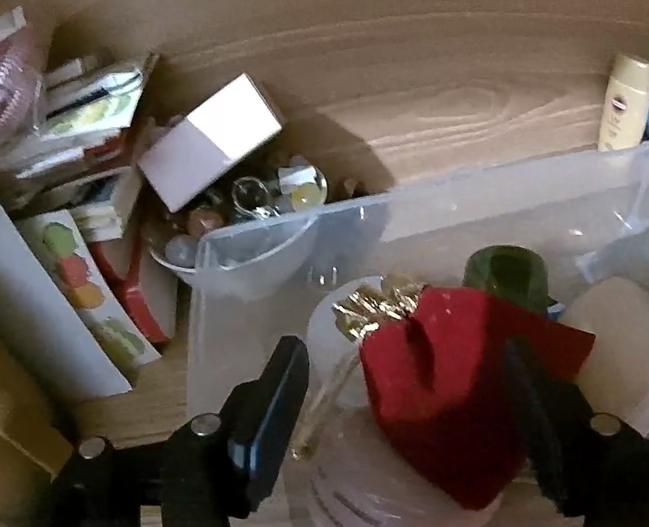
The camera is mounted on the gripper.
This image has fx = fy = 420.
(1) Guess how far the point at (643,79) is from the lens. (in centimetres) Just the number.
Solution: 22.9
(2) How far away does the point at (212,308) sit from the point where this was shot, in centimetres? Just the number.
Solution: 15.6
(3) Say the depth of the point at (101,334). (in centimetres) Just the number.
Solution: 19.4
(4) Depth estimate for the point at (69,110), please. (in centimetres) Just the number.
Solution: 15.6
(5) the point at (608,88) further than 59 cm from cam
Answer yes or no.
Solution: No.
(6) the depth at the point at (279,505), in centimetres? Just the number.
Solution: 15.7
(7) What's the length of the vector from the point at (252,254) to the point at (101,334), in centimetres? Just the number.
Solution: 9.5
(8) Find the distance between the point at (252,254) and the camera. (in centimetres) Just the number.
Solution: 18.8
